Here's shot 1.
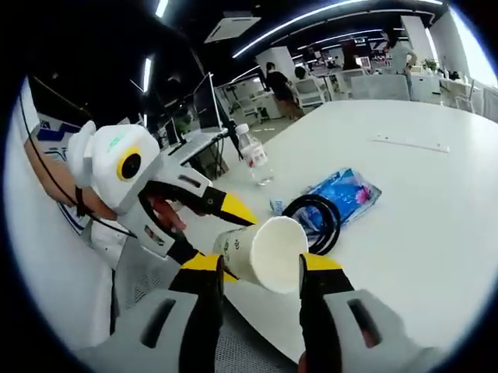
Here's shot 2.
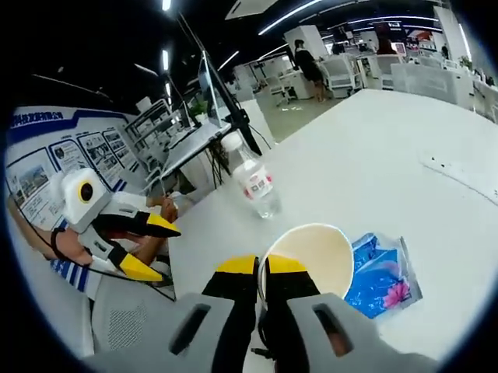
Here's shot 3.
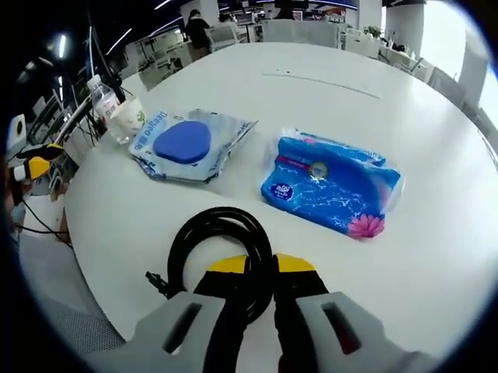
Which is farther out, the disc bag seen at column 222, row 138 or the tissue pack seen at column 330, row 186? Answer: The disc bag
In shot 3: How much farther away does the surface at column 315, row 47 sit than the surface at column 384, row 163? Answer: Roughly 44.5 cm
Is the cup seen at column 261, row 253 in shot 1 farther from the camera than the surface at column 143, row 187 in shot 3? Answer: No
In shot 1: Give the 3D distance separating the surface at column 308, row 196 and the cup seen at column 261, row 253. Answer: Roughly 18.0 cm
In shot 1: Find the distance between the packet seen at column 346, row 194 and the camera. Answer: Roughly 27.8 cm
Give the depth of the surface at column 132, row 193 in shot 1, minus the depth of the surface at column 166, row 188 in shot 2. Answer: -175.2 cm
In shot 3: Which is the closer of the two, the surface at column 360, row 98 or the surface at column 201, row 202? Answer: The surface at column 201, row 202
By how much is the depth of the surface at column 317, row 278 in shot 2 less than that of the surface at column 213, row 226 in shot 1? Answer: 30.4 cm
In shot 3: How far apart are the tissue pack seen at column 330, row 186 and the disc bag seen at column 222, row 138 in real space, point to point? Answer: Roughly 14.7 cm
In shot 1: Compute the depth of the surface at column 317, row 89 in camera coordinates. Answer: Roughly 237.0 cm
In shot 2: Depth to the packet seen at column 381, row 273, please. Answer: Roughly 12.6 cm
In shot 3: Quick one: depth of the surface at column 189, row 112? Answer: Roughly 26.2 cm
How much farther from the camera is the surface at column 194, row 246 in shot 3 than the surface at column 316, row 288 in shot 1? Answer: 8.1 cm
